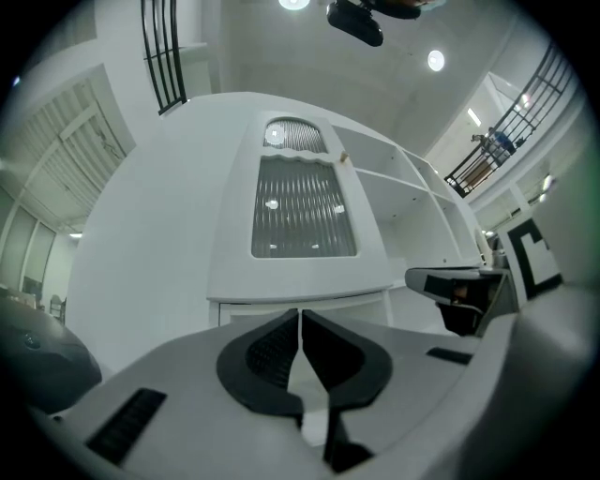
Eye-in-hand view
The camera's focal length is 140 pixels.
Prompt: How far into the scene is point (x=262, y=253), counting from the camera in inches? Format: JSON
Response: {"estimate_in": 8.3}

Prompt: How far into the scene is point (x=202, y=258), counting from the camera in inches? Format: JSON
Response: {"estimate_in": 16.3}

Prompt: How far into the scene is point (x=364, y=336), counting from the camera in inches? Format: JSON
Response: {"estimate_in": 2.5}

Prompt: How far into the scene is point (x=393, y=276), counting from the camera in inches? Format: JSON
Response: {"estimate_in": 21.0}

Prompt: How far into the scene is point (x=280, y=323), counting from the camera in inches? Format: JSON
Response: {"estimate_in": 3.2}

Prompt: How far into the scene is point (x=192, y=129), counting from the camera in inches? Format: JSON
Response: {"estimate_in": 29.7}

